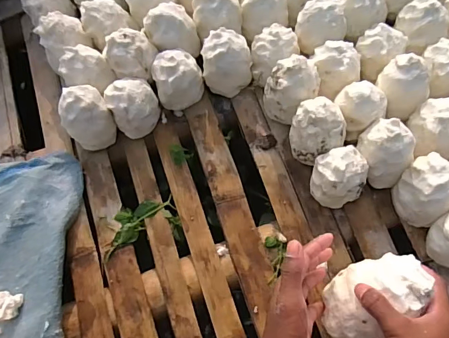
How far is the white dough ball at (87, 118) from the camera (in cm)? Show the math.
Endpoints: (88, 85), (88, 150)
Real size ~ 10.9 cm
Size in the image = 150 - 85 = 65 px
Focal length ~ 400 px
Distance = focal length * real size / size in the image = 400 * 10.9 / 65 = 67.1 cm
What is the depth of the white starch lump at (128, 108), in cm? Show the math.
Endpoints: (118, 79), (147, 135)
Real size ~ 10.7 cm
Size in the image = sqrt((147 - 118)**2 + (135 - 79)**2) = 63 px
Distance = focal length * real size / size in the image = 400 * 10.7 / 63 = 67.9 cm
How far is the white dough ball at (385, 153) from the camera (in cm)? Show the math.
Endpoints: (385, 118), (385, 188)
Real size ~ 10.8 cm
Size in the image = 188 - 118 = 70 px
Distance = focal length * real size / size in the image = 400 * 10.8 / 70 = 61.7 cm
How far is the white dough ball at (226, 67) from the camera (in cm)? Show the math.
Endpoints: (226, 29), (226, 97)
Real size ~ 11.9 cm
Size in the image = 97 - 29 = 68 px
Distance = focal length * real size / size in the image = 400 * 11.9 / 68 = 70.0 cm
